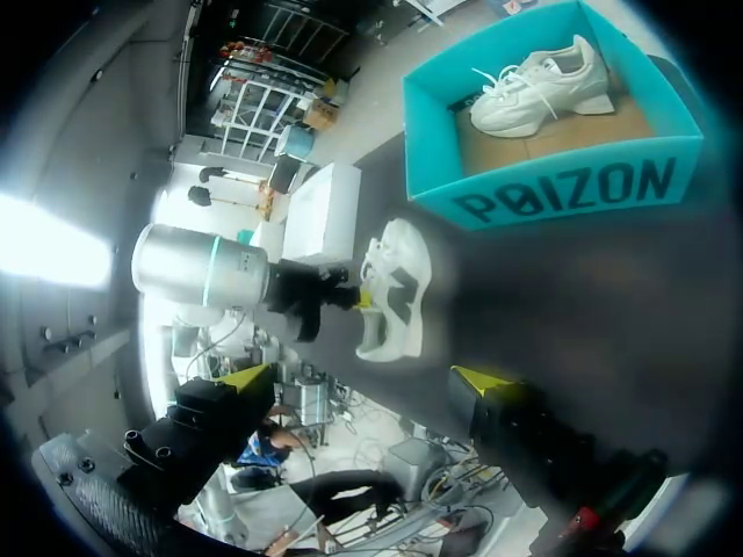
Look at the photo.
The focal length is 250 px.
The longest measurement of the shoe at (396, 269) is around 28.0 centimeters.
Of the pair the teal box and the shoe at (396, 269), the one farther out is the shoe.
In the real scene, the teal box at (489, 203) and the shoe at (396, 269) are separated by 22.1 centimeters, point to point.
